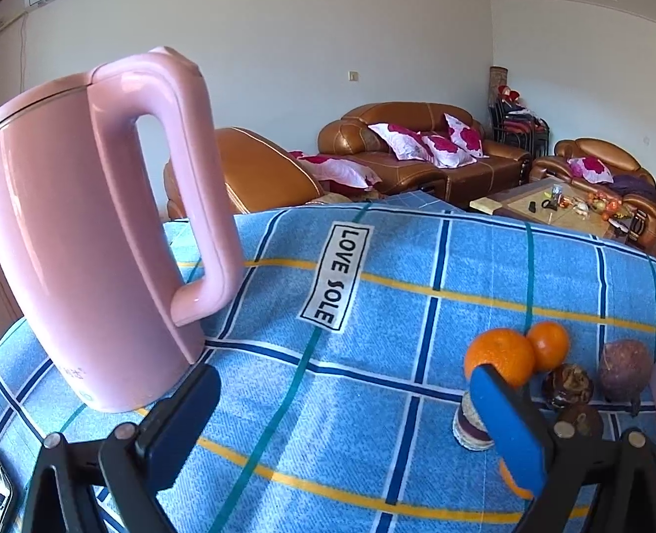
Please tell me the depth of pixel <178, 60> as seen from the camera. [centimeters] 10.9
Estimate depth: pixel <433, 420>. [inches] 6.2
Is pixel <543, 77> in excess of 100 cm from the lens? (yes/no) yes
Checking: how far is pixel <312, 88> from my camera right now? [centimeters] 208.3
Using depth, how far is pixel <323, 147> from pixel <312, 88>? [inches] 19.9
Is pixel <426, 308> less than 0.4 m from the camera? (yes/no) yes
